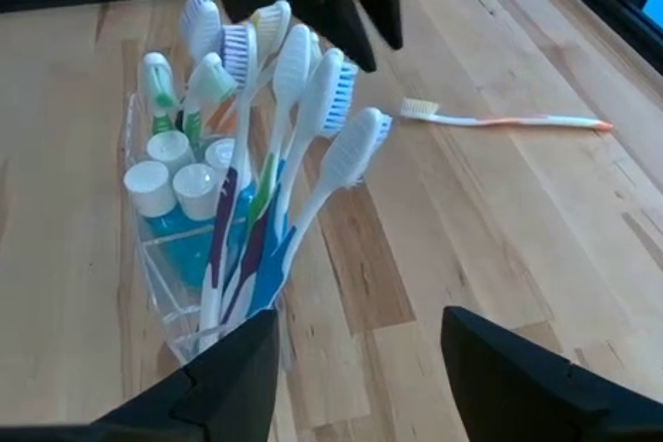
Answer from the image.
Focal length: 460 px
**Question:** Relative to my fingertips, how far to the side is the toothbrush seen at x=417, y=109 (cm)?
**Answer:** right: 7.1

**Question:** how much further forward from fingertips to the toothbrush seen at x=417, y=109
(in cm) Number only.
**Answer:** 32.5

